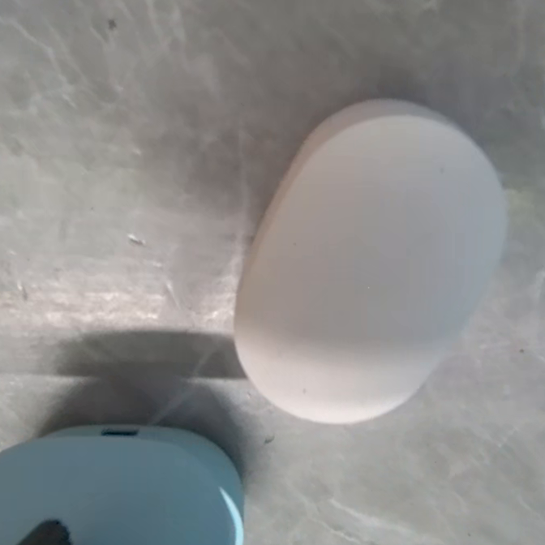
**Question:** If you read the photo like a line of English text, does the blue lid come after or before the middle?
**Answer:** Before

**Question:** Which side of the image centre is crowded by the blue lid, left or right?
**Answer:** Left

